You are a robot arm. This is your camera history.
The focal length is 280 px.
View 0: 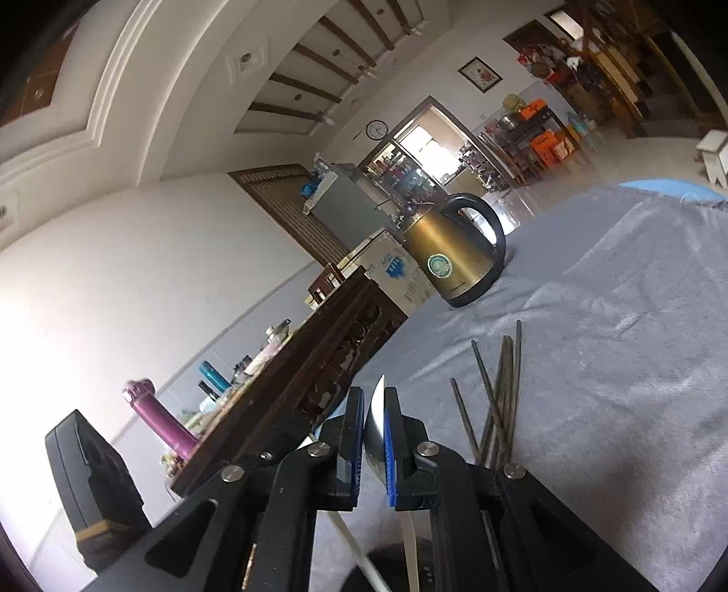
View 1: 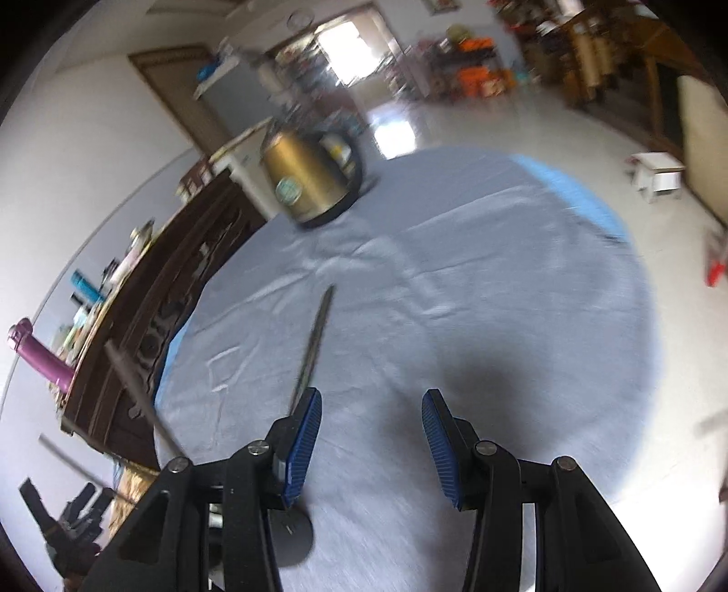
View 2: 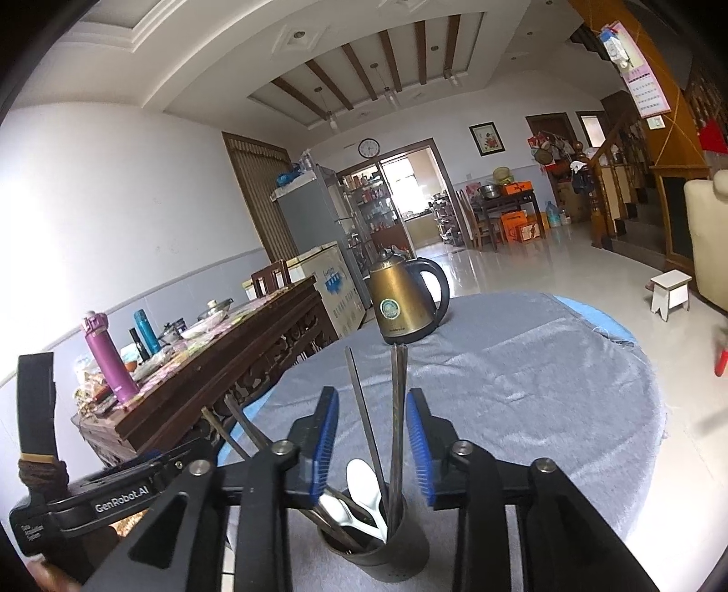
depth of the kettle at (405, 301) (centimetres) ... 68.1
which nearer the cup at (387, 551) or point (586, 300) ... cup at (387, 551)
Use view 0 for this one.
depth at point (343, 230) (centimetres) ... 316.8
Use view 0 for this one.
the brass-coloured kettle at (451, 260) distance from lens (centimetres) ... 52.6
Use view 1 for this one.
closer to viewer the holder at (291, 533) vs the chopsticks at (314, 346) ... holder
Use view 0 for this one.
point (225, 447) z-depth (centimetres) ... 45.5
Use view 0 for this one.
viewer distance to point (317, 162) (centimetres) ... 285.4
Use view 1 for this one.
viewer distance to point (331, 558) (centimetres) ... 17.9
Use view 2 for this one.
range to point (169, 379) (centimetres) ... 46.9
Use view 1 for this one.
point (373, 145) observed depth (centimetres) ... 271.2
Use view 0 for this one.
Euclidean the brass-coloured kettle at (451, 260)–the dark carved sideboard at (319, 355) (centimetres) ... 42.9
